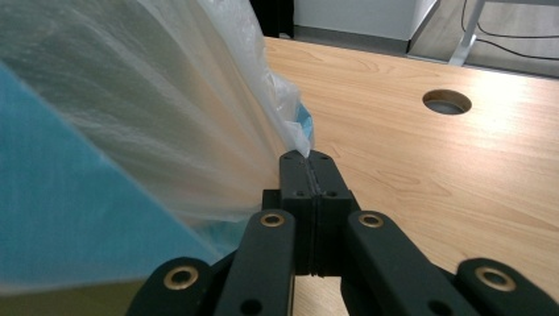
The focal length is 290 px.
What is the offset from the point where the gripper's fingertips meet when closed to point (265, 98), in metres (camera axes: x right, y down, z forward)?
(-0.015, -0.037, 0.026)

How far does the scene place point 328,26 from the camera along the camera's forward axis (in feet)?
5.81

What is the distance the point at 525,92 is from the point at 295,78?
266 millimetres

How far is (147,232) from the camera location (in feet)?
0.43

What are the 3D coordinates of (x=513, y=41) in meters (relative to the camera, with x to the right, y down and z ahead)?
(1.324, -0.660, 1.599)

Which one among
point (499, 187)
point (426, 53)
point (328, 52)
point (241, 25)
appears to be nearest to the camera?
point (241, 25)

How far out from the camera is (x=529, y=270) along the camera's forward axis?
0.622 ft

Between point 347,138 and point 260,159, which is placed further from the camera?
point 347,138

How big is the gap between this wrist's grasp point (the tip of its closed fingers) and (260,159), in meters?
0.04

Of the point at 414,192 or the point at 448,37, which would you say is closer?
the point at 414,192

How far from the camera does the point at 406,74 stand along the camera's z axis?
0.37 m

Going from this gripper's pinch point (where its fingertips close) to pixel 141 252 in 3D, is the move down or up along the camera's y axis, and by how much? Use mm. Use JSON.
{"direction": "down", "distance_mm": 36}

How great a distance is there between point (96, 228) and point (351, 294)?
0.11m

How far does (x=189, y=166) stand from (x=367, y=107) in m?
0.25

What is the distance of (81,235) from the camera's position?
121 millimetres

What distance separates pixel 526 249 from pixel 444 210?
0.06 metres

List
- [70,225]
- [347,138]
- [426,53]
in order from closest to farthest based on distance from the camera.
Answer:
[70,225], [347,138], [426,53]

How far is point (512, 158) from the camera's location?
256 millimetres

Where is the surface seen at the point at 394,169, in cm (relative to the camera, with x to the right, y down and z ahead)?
(10.7, 1.0, 26.3)

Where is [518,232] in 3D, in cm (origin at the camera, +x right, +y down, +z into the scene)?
(17.7, 5.4, 20.8)

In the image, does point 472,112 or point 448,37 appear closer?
point 472,112

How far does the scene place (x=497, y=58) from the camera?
4.927ft

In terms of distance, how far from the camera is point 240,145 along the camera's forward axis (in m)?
0.14

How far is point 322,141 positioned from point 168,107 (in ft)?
0.62

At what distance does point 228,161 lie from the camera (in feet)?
0.48

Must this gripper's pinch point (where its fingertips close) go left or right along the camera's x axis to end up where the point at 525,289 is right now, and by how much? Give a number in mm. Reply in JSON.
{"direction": "right", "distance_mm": 37}

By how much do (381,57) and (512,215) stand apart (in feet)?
0.88
